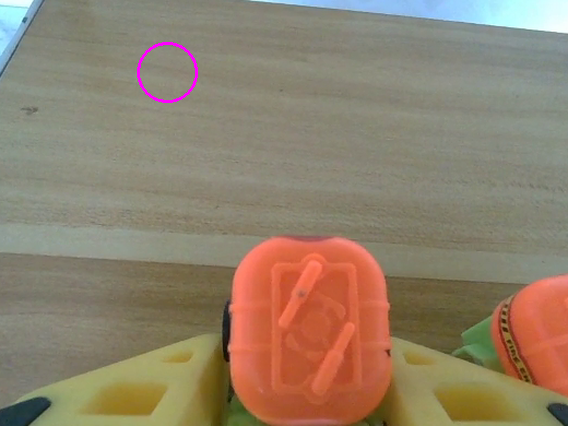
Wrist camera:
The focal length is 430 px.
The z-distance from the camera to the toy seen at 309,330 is 6.7 cm.
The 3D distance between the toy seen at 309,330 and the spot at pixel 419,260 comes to 5.9 cm.
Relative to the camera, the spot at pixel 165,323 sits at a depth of 10.1 cm.
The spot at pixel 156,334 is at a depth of 9.9 cm.
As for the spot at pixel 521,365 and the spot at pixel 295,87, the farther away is the spot at pixel 295,87.
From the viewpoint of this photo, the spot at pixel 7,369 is 9.3 cm away.
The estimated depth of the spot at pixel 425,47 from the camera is 16.7 cm.
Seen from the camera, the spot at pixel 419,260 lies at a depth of 11.5 cm.
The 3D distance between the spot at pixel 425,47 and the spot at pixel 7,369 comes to 16.9 cm.
